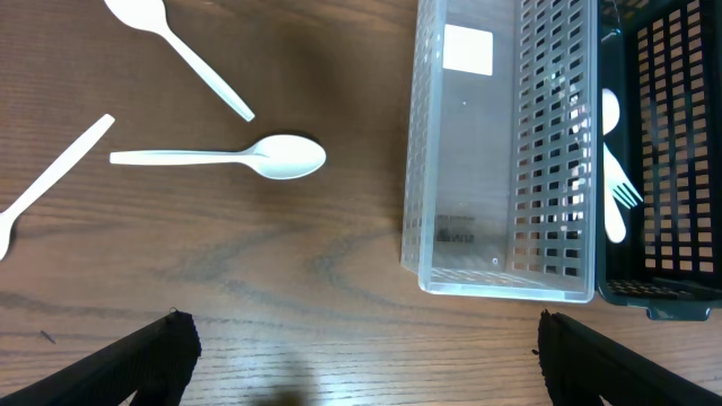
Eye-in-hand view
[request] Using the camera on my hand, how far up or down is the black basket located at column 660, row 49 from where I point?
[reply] Roughly 5.2 cm up.
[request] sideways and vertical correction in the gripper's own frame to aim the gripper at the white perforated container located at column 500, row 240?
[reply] In the gripper frame, pointing the fingers straight at the white perforated container located at column 500, row 240 calls for a shift of 12.7 cm to the right and 10.9 cm down.
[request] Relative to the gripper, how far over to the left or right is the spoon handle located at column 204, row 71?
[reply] Roughly 13.2 cm to the left for the spoon handle located at column 204, row 71.
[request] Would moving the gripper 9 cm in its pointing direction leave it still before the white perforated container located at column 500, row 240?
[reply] yep
